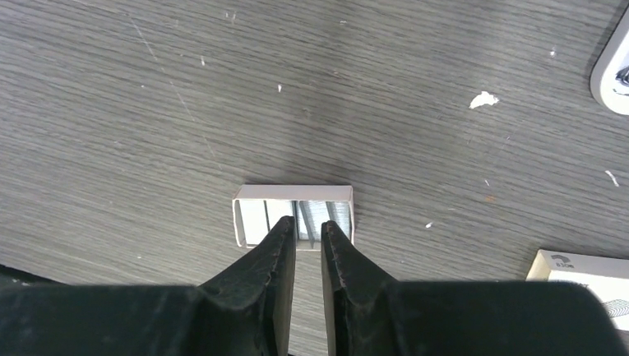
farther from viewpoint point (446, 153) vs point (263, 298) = point (446, 153)
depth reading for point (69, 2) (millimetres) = 148
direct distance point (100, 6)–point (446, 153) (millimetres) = 158
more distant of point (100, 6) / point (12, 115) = point (12, 115)
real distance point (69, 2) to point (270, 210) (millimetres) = 122
